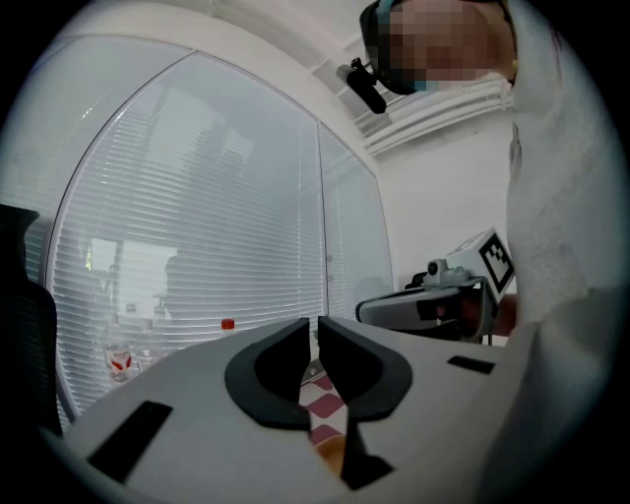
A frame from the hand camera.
The distance of the surface at (344, 282) from the surface at (404, 262) is about 42 in.
The distance of the surface at (450, 243) from the surface at (241, 330) is about 73 in.
The distance of the surface at (222, 309) from the surface at (404, 184) is about 83 in.
Looking through the camera, the surface at (241, 330) is about 17 in away.
Of the two, the surface at (297, 202) and the surface at (404, 262), the farther is the surface at (404, 262).
From the lens, the surface at (404, 184) is about 63 in away.
